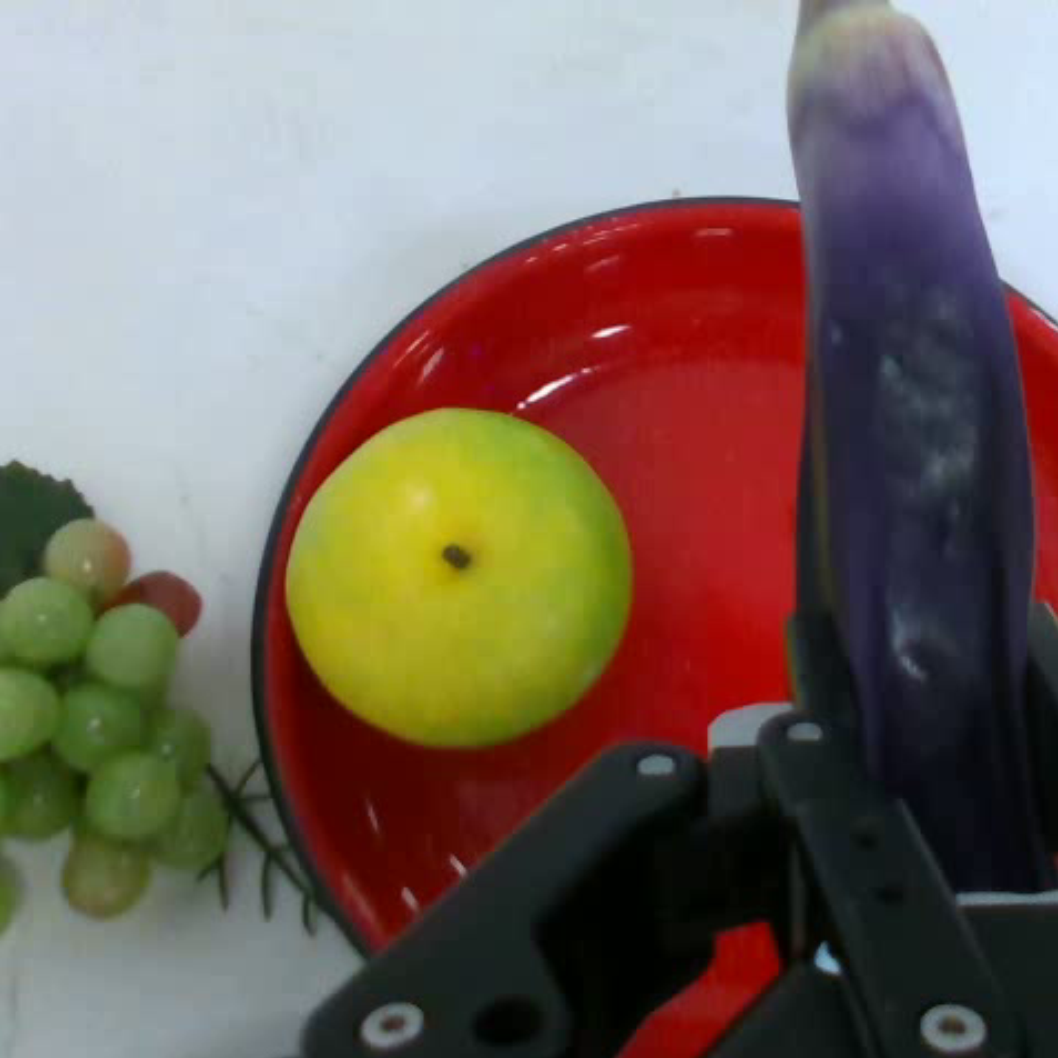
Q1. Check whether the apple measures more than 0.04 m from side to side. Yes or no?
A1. yes

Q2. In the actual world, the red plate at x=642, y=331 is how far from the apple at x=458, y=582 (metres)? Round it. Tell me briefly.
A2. Roughly 0.11 m in a straight line.

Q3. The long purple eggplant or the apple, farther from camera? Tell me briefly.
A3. The apple is deeper.

